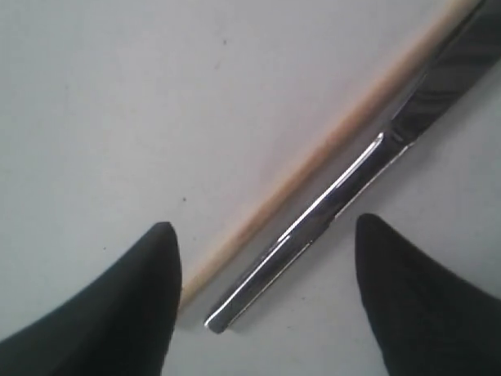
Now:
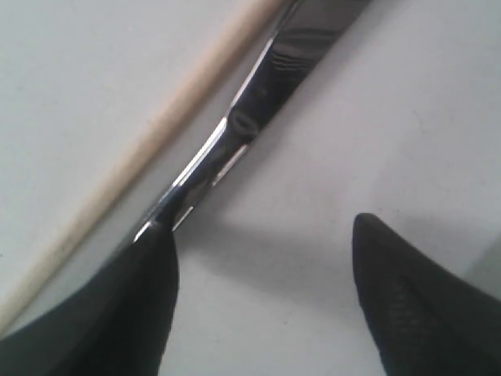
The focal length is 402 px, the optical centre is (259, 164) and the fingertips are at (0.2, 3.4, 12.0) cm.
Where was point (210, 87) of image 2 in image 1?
[368, 116]
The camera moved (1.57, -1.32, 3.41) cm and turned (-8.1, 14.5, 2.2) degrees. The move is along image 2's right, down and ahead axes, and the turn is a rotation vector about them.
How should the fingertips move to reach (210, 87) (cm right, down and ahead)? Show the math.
In image 1: (368, 116)
Lens distortion: small
Without the rotation = (368, 116) rotated by (8.1, -14.5, -2.2) degrees = (262, 57)
Disparity in x = 262 − 210 = 52 px
Pixels from centre = 262 − 259 = 3 px
Depth = (focal length × move right − pixels from centre × move ahead) / disparity = (402 × 1.57 − 3 × 3.41) / 52 = (631.14 − 10.23) / 52 = 620.91 / 52 = 11.9 cm
Right of the camera = (x − centre x) × depth / focal length = (210 − 259) × 11.9 / 402 = -1.5 cm
Down from the camera = (y − centre y) × depth / focal length = (87 − 164) × 11.9 / 402 = -2.3 cm
From the fingertips = (right, down, depth) − fingertips = (-1.5, -2.3, 11.9) − (0.2, 3.4, 12.0) = (-1.7, -5.7, -0.1) cm
Is that point where the fingertips would close? no
